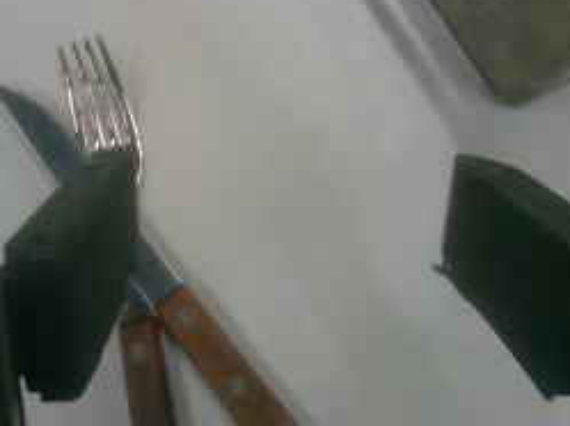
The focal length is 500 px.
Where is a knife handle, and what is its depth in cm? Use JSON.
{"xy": [248, 399], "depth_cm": 15.9}
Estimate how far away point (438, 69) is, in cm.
20.4
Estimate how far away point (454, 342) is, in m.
0.173
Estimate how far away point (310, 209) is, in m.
0.188
